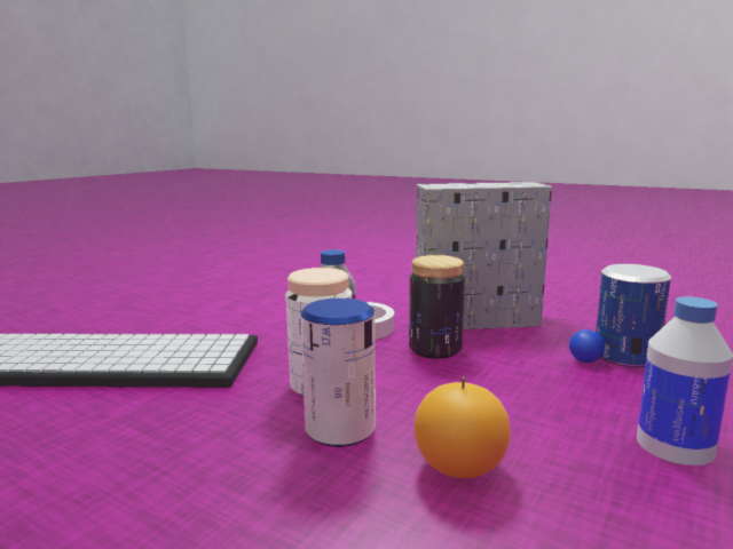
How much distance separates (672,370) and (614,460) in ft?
0.30

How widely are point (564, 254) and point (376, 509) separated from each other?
3.154 feet

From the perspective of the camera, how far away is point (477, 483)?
17.36 inches

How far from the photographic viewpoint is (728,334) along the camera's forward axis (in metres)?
0.75

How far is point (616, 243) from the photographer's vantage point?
1.36 m

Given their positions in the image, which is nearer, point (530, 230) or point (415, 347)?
point (415, 347)

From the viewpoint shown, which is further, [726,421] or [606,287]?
[606,287]

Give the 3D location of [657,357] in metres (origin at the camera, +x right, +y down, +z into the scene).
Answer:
(0.244, 0.070, 0.462)

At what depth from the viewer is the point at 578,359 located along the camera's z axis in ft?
2.16

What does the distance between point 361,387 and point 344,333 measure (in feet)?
0.18

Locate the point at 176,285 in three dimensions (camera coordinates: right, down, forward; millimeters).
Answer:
(-350, 20, 1020)

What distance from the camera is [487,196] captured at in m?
0.73

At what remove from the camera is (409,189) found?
2.64m

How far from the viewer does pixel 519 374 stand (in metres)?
0.64

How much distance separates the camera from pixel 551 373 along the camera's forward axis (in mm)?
637

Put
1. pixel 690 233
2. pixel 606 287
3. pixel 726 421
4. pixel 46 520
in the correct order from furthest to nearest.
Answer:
pixel 690 233 → pixel 606 287 → pixel 726 421 → pixel 46 520

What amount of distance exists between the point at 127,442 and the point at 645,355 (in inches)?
22.17
